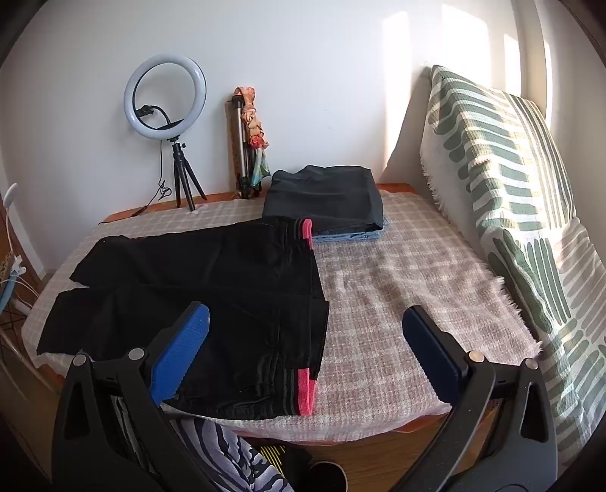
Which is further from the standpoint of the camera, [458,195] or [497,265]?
[458,195]

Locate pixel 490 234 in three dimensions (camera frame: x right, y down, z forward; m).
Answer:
(0.396, -0.014, 0.388)

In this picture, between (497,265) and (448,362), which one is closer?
(448,362)

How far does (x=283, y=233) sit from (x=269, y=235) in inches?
1.05

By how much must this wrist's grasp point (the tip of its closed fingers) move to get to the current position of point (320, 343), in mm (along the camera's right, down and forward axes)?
(18, 85, 133)

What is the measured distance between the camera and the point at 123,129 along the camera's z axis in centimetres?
55.2

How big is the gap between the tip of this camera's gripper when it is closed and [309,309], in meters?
0.158

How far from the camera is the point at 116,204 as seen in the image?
2.335ft

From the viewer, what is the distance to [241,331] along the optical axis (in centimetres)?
27.3

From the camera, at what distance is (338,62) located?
0.503 meters

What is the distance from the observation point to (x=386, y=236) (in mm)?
472

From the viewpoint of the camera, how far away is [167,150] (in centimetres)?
62.5

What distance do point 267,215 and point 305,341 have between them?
29.2 cm

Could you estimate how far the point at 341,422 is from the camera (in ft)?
0.633

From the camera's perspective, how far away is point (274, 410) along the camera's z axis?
19.4cm

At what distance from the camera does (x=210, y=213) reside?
0.599m

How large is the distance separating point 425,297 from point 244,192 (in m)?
0.522

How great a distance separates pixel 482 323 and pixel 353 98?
0.623 m

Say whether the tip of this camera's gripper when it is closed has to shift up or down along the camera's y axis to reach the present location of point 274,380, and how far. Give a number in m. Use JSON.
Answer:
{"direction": "down", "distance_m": 0.115}

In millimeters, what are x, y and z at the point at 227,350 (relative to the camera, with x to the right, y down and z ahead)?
(-95, 135, 257)

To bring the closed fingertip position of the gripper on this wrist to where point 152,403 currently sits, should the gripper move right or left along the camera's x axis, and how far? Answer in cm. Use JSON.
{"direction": "left", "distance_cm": 4.3}

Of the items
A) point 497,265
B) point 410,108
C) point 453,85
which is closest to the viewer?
point 497,265

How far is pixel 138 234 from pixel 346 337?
0.606 meters

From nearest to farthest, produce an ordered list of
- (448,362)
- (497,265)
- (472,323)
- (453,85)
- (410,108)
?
(448,362), (472,323), (497,265), (453,85), (410,108)

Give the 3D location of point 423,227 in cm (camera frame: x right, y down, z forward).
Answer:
(27.1, -3.1, 49.2)

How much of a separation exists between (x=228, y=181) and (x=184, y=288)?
1.549 ft

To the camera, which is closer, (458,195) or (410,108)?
(458,195)
